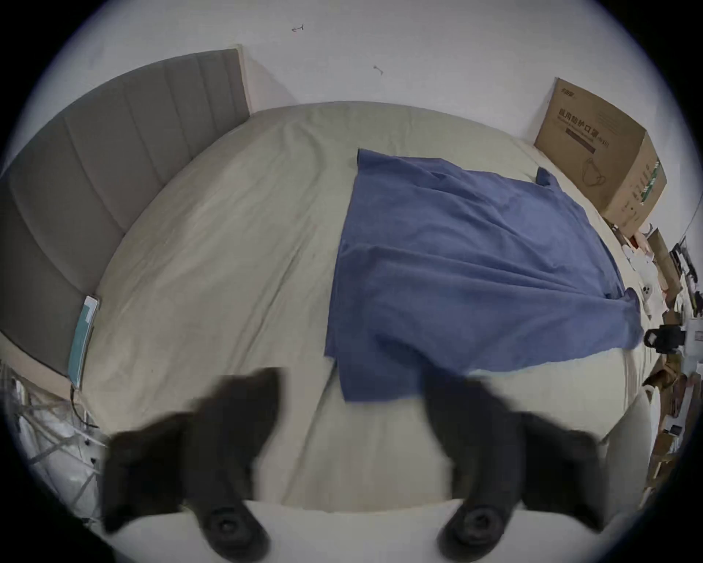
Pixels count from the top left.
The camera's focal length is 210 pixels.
Between the point at (x=328, y=314) and the point at (x=517, y=171), the nearer to the camera turns out to be the point at (x=328, y=314).
The distance from the camera to the point at (x=270, y=229) is 23.3 centimeters.
The estimated distance from the point at (x=517, y=171) to the point at (x=516, y=370) is 51.7 centimeters.
The camera sees the point at (x=398, y=329) at a depth of 16.2 centimeters.
The range from the camera to the point at (x=191, y=390) is 13.4 centimeters.
Straight-line distance, the point at (x=191, y=390) to the point at (x=328, y=314): 14.8 centimeters.
From where the picture was taken, the point at (x=516, y=370) is about 14.6 centimeters away.
distance from the point at (x=246, y=309) to the point at (x=270, y=229) is roughly 10.5 centimeters
